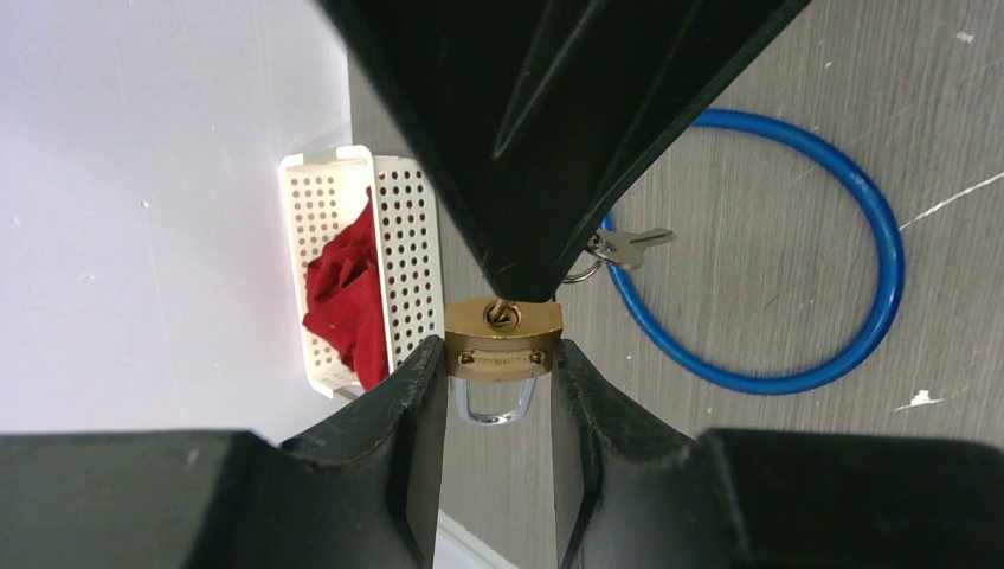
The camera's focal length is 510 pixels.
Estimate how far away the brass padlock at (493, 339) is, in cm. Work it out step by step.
Real size ≈ 2.9 cm
Edges: (445, 339), (559, 339)
Apparent size = 559 − 445 = 114 px
Distance = focal length × real size ÷ apparent size = 510 × 2.9 ÷ 114 = 13.0 cm
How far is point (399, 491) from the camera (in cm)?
8.2
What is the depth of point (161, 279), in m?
0.557
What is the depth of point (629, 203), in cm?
39.4
